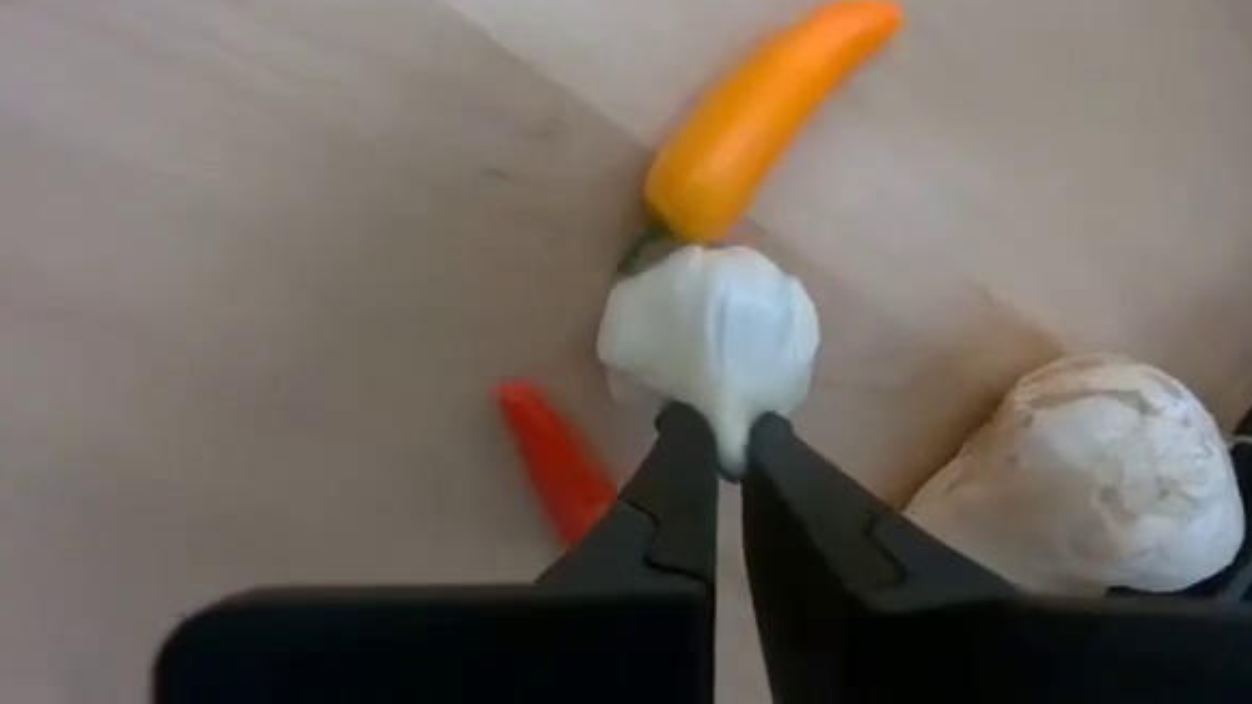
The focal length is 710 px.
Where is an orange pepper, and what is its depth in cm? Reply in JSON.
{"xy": [709, 167], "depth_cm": 11.1}
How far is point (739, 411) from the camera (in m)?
0.10
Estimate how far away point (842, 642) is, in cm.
6.3
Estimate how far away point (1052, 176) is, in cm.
14.2
